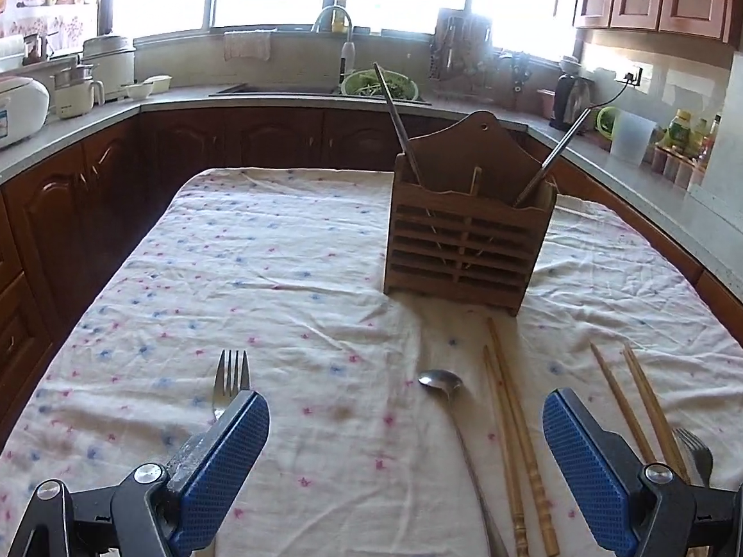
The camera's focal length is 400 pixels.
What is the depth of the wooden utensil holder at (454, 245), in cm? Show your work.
True size ≈ 14.5 cm
Edge pixels: (389, 223), (540, 249)
Size in pixels = √((540 - 389)² + (249 - 223)²) = 153 px
Depth = focal length · true size / size in pixels = 400 · 14.5 / 153 = 37.9 cm
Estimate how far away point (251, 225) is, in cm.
49.3
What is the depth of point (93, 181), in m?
0.931
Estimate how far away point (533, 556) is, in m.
0.189
